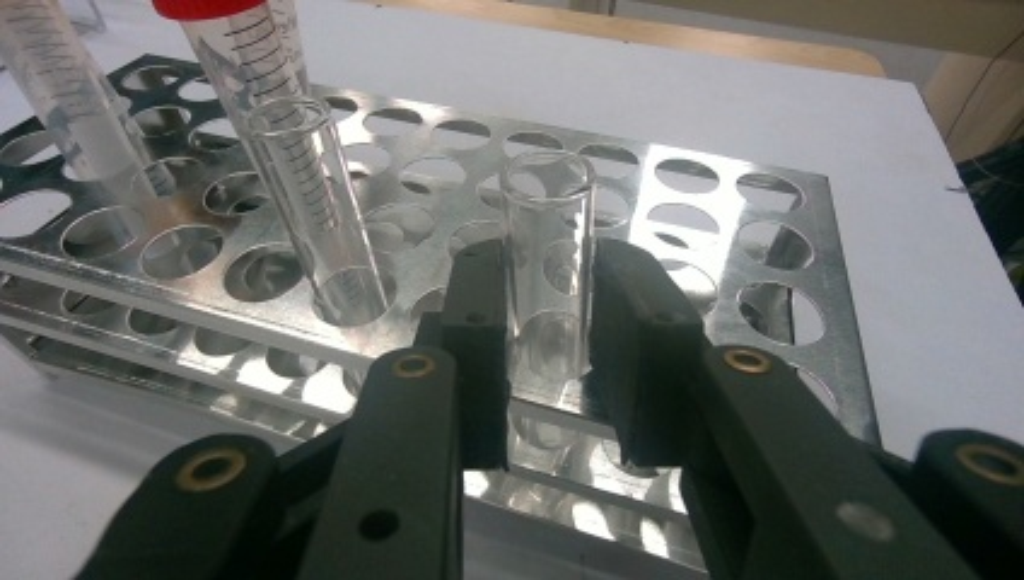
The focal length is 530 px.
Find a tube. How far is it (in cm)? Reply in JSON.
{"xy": [293, 129], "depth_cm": 10.1}
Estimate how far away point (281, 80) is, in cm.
10.7
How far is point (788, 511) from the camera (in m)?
0.051
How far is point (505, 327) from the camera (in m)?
0.080
